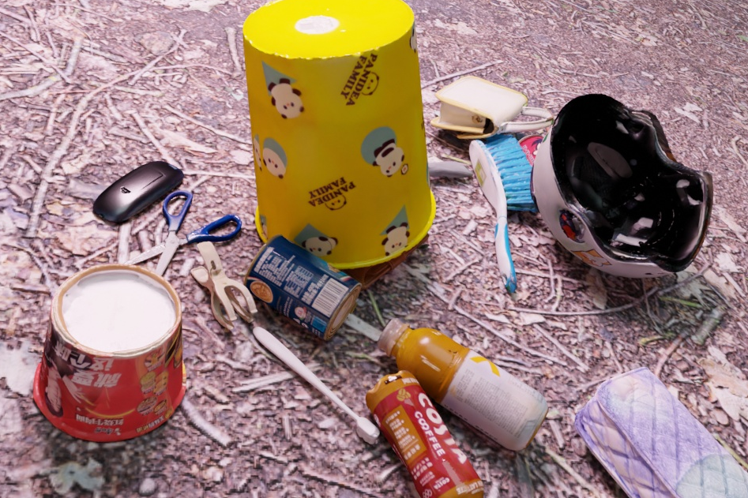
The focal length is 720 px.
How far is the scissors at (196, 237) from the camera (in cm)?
85.3
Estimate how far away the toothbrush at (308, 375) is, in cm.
75.1
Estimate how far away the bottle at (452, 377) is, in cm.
77.2
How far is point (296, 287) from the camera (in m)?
0.765
